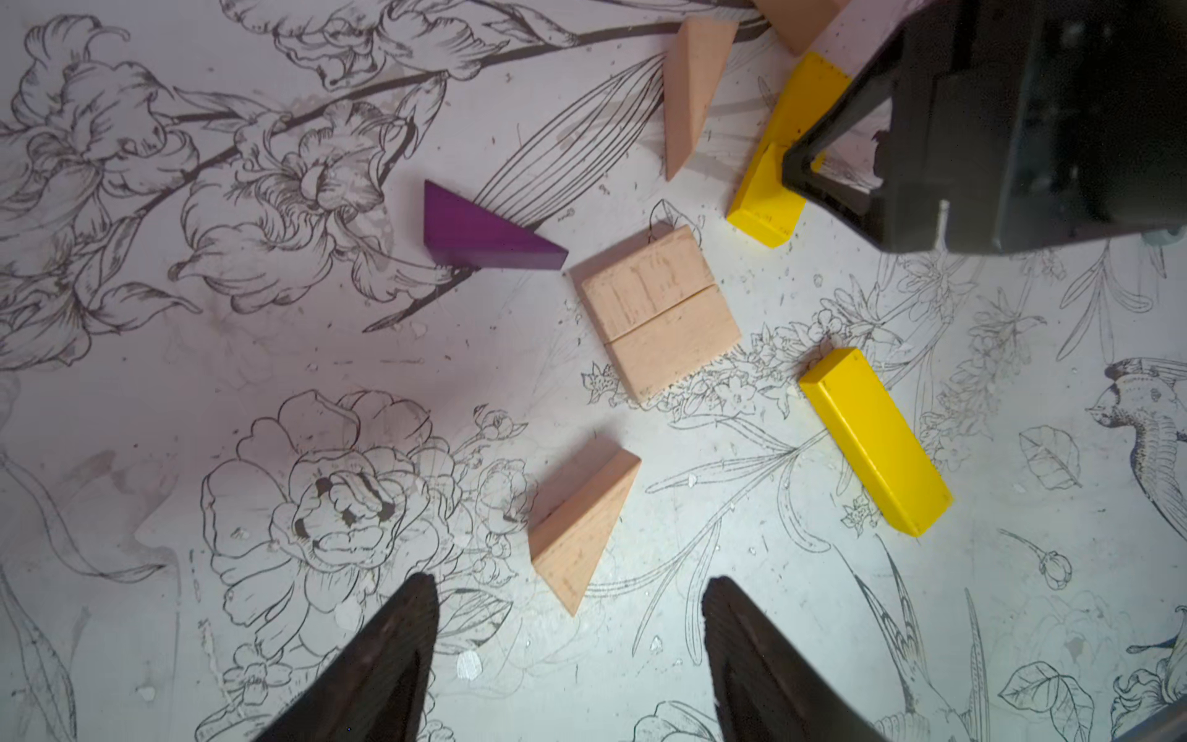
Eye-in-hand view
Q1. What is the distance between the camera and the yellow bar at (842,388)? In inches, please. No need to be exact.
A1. Looks like 8 inches.

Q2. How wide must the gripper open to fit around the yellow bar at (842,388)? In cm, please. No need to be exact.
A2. 3 centimetres wide.

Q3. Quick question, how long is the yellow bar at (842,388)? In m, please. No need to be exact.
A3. Estimated 0.10 metres.

